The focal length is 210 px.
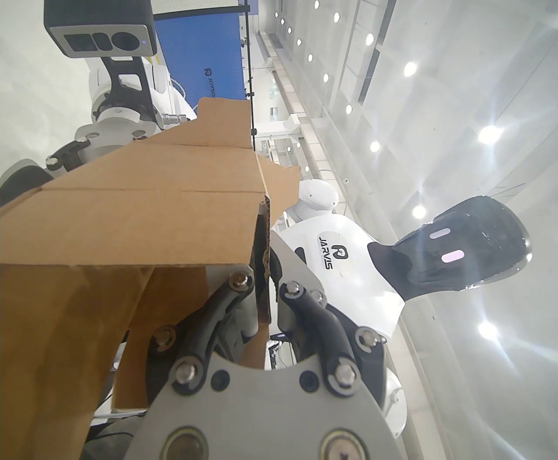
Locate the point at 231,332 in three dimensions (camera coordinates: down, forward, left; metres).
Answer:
(0.041, 0.086, 0.014)

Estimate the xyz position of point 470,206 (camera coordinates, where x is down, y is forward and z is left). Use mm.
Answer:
(-53, 383, -396)

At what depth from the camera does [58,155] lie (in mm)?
147

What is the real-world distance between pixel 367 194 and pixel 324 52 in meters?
3.899

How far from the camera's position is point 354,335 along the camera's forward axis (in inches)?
2.87

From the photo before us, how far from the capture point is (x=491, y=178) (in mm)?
2712

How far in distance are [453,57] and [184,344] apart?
4751 mm

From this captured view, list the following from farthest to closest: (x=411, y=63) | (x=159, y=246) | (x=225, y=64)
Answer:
(x=411, y=63), (x=225, y=64), (x=159, y=246)

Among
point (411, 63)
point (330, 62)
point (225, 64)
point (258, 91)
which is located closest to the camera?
point (225, 64)

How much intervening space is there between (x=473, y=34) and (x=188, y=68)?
390.8 centimetres

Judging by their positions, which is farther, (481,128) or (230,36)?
(481,128)

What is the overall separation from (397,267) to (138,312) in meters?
0.493

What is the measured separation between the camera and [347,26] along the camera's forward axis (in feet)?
14.086

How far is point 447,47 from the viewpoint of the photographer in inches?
111.34

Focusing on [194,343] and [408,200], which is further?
[408,200]

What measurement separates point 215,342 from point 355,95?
5963 millimetres

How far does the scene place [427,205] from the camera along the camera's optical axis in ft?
11.808

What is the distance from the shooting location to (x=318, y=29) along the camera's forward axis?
5.111 metres

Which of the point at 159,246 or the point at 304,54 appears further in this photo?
the point at 304,54

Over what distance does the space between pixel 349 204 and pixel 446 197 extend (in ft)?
7.321

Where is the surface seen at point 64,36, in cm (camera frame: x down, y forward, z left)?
(-12.4, 11.3, 12.8)

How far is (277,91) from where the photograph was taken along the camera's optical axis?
6.099 metres

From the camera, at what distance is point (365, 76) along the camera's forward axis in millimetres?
4372
